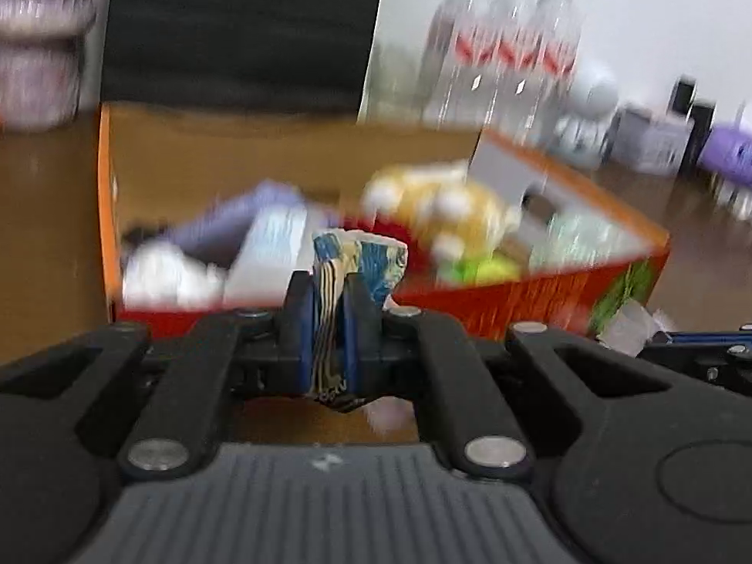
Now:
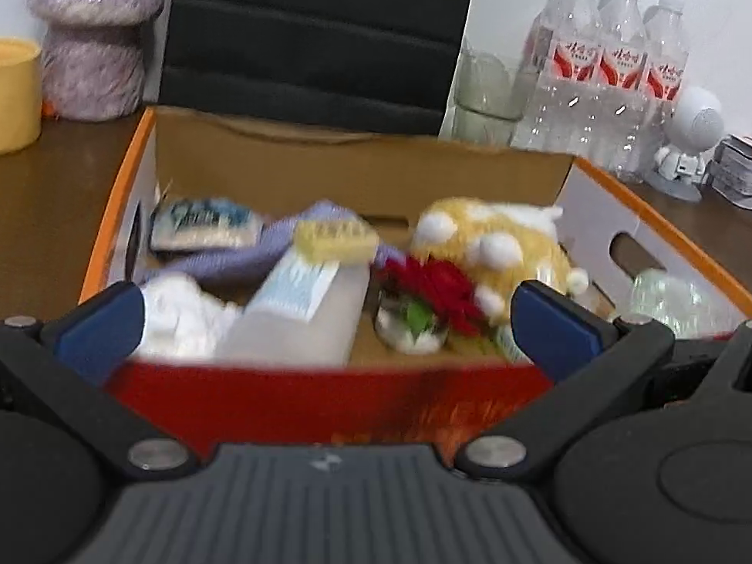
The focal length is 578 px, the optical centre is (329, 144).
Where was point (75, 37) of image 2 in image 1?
[16, 49]
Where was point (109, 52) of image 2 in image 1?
[49, 62]
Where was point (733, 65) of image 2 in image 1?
[624, 41]
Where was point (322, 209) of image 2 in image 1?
[267, 187]
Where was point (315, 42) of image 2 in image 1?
[242, 41]
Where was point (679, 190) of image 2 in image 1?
[580, 158]
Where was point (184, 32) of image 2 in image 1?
[122, 39]
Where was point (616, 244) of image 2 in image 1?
[528, 200]
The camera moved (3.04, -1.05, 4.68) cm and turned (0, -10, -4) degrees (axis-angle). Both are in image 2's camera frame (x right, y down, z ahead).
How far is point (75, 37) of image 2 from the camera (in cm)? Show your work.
In image 1: (16, 49)
Lens distortion: too large to triangulate
Depth ≈ 47.9 cm
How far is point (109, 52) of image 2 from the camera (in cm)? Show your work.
In image 1: (49, 62)
Lens distortion: too large to triangulate
Depth ≈ 49.7 cm
